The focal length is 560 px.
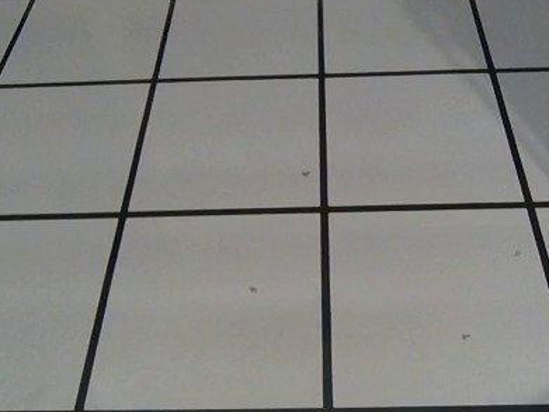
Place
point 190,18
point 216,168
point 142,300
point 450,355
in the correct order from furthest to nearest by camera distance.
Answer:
1. point 190,18
2. point 216,168
3. point 142,300
4. point 450,355

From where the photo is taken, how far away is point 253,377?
0.22 meters

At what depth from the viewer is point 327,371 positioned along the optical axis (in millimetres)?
219

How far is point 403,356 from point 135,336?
0.11m

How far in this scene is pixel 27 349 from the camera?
23.9 centimetres

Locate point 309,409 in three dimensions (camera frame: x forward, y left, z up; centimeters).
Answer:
(21.0, -1.4, -7.9)

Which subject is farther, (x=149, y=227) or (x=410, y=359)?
(x=149, y=227)

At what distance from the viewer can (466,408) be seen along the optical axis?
20.4 cm

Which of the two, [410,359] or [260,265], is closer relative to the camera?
[410,359]

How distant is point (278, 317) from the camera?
23.7 centimetres

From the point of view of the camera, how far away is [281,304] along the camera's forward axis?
9.48 inches

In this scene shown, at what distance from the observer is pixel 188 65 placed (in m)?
0.35

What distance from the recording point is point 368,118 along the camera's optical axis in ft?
1.01

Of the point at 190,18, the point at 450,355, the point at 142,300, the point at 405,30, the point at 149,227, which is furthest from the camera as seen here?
the point at 190,18

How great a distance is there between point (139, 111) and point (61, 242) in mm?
93

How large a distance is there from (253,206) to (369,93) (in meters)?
0.10

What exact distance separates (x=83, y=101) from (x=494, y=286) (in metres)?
0.25

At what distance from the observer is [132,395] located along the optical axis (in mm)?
221

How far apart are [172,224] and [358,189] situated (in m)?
0.09

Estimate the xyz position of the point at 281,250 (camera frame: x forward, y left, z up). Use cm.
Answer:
(25.9, -0.4, -2.1)

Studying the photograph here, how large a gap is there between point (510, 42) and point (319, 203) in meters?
0.17

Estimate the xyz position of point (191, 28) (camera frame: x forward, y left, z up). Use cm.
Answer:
(37.3, 5.3, 11.3)

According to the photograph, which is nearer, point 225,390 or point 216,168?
point 225,390
